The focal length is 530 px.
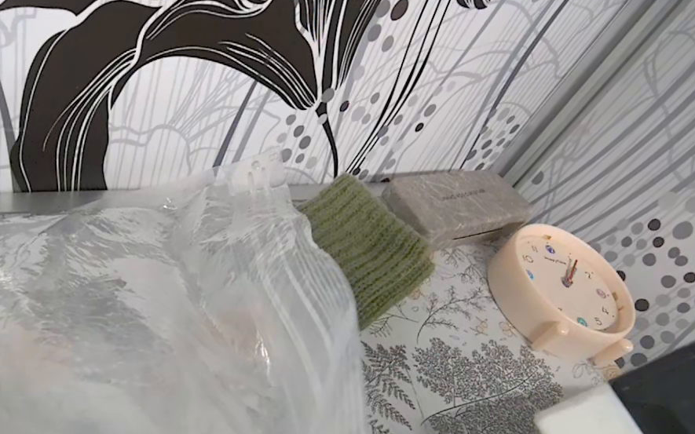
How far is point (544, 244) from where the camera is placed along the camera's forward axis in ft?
1.895

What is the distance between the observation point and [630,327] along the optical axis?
53.6 centimetres

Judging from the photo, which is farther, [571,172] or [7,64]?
[571,172]

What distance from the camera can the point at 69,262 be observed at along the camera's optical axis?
1.116ft

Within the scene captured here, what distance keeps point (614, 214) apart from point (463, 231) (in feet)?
0.636

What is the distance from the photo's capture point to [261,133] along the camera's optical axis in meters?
0.482

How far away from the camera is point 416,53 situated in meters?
0.520

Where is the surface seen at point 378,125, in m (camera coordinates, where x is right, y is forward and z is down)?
(0.023, 0.556, -0.078)

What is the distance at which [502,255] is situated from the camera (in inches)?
21.51

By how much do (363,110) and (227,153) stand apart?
0.133 m

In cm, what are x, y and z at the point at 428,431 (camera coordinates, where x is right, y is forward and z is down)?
(5.7, 39.7, 14.8)

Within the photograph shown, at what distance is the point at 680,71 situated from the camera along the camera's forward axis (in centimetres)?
60.8

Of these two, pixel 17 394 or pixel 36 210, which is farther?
pixel 36 210

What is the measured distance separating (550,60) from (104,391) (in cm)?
52.4

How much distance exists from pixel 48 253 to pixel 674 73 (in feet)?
1.905

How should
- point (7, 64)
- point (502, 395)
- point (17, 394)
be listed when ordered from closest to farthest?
point (17, 394), point (7, 64), point (502, 395)

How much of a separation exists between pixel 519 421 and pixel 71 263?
1.191 ft

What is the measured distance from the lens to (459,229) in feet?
1.740

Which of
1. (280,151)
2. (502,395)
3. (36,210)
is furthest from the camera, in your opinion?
(280,151)

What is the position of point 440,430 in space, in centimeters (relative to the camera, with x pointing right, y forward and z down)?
(6.7, 40.3, 14.9)

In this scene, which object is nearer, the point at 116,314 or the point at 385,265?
the point at 116,314

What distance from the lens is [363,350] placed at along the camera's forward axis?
16.46 inches

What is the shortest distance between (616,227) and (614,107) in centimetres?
11.2
